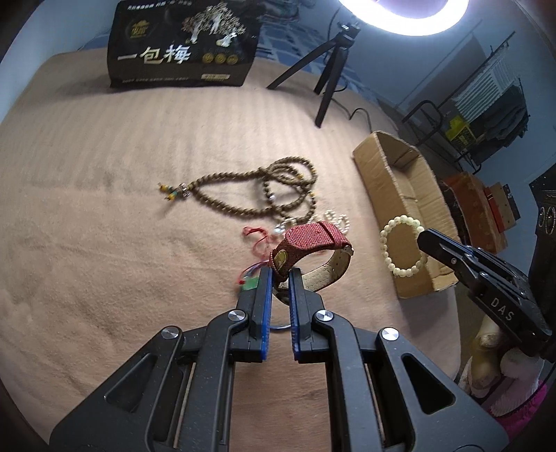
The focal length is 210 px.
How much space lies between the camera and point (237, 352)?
6.4cm

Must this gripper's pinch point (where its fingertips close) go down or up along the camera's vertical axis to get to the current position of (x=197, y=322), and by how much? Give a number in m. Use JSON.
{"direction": "down", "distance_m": 0.053}

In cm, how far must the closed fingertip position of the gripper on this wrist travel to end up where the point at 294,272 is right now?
1.9

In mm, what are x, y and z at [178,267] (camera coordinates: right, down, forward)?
(-88, 42, 171)

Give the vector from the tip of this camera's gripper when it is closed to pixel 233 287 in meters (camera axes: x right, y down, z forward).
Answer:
(-0.040, 0.027, 0.053)

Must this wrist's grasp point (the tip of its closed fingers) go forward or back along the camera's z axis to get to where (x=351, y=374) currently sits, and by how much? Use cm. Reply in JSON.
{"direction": "back", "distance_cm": 8.3}

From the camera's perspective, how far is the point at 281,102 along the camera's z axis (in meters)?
0.345

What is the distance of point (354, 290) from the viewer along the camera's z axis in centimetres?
23.4

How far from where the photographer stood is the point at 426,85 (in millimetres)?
1419

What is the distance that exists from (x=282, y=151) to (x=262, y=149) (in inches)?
1.19

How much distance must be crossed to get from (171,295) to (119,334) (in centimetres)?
6.4

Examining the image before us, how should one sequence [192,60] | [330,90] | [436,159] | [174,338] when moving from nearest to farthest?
1. [174,338]
2. [192,60]
3. [330,90]
4. [436,159]

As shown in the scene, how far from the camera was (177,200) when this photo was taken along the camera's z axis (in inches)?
7.74

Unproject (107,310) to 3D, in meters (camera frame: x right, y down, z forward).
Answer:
(-0.146, 0.078, 0.127)

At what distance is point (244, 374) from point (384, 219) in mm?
262

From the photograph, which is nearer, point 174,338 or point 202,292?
point 174,338

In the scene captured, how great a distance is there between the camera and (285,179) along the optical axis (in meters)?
0.240

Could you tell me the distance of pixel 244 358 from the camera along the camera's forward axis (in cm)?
6.5

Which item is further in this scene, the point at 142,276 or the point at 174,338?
the point at 142,276

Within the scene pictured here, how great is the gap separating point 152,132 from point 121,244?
14.2cm

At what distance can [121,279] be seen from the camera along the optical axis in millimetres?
144

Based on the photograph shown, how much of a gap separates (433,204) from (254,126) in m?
0.363

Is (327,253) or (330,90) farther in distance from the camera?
(330,90)

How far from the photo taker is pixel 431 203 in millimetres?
348

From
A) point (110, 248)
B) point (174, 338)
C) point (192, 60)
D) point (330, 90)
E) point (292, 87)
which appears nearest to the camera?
point (174, 338)

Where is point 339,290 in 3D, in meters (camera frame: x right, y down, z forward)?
(0.069, 0.080, 0.226)

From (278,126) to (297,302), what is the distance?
0.282 m
